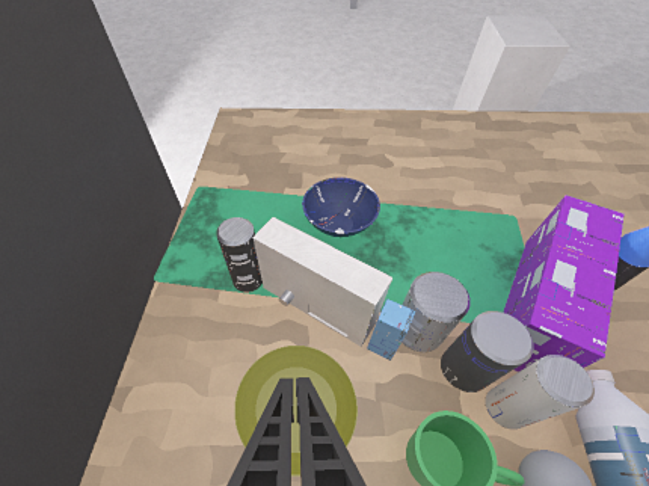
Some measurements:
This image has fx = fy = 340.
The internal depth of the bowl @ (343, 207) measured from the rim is 5.3 cm.
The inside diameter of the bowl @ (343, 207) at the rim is 13.0 cm.
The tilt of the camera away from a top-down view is 39°.
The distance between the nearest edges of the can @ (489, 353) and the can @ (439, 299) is 1.0 cm.
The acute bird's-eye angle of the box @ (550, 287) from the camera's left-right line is 60°.
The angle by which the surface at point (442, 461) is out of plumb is 90°.
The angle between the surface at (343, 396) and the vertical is 54°.
